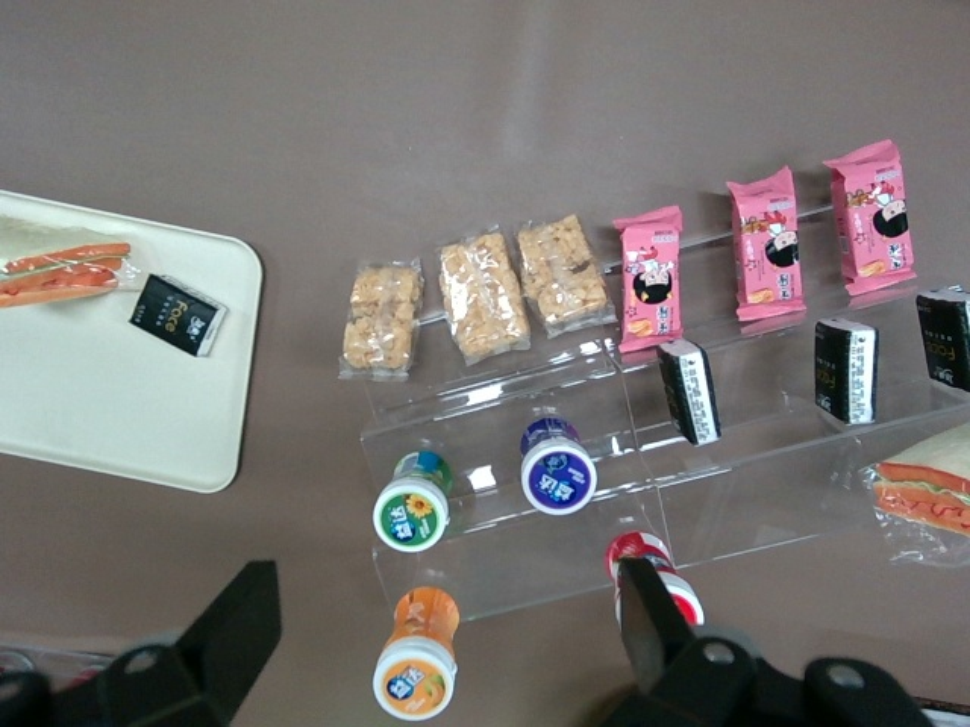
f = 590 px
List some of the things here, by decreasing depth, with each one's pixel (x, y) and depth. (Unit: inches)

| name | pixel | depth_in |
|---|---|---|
| white tray | [84, 386] | 23.4 |
| clear plastic tray | [781, 470] | 23.1 |
| small black box | [173, 312] | 21.7 |
| pink snack package | [650, 317] | 20.0 |
| wrapped sandwich | [38, 264] | 19.6 |
| pink snack package | [867, 184] | 19.5 |
| pink snack package | [764, 221] | 19.3 |
| small black box | [685, 371] | 17.3 |
| small black box | [846, 352] | 17.3 |
| orange capped bottle | [416, 668] | 15.2 |

